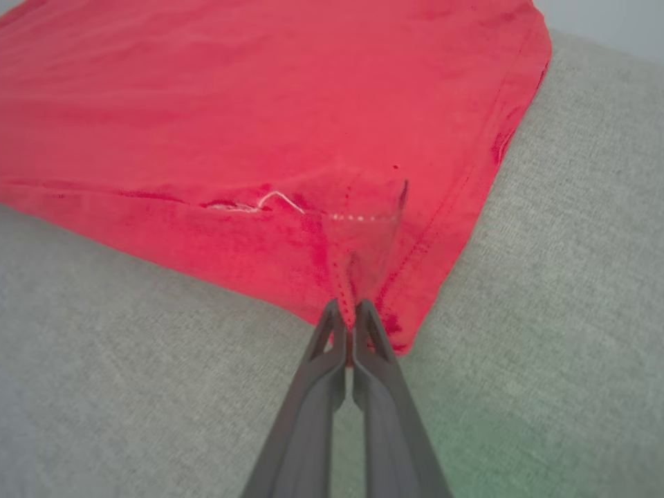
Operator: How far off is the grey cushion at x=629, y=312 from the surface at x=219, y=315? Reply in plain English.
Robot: Close to 16.3 cm.
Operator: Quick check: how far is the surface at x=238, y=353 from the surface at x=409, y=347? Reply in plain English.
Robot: Roughly 6.7 cm.
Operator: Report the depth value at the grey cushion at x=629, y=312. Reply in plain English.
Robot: Somewhere near 12.3 cm.
